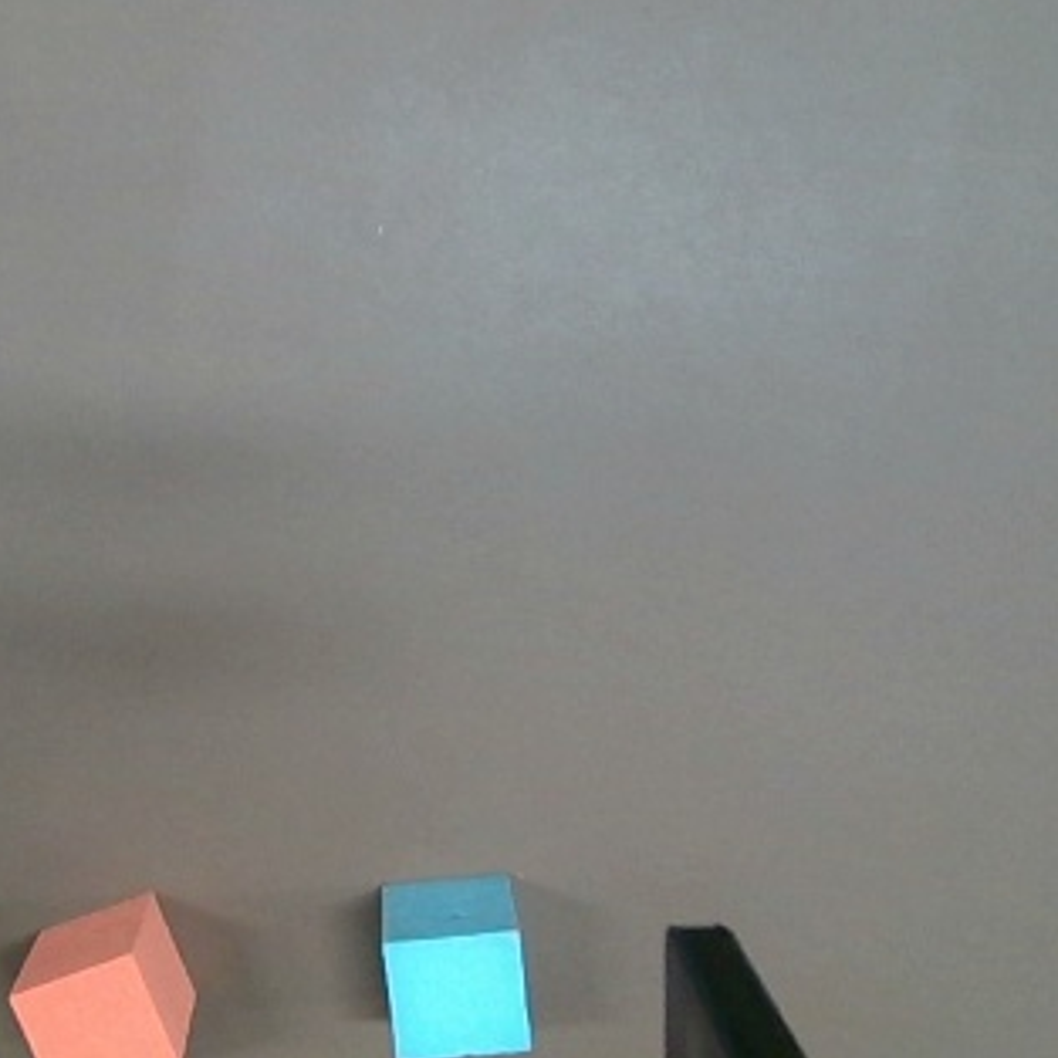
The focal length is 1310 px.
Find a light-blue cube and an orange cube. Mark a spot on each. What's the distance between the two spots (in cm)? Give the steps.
Light-blue cube: pixel (454, 965), depth ≈ 57.7 cm
Orange cube: pixel (103, 998), depth ≈ 57.3 cm
Offset in the image plane ≈ 15.5 cm
Depth offset = 57.7 - 57.3 = 0.4 cm
Total distance = sqrt(offset in the image plane^2 + depth offset^2) = sqrt(15.5^2 + 0.4^2) = 15.5 cm
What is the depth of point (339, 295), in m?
0.594
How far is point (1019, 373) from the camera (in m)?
0.597
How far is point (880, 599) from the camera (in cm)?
61.1
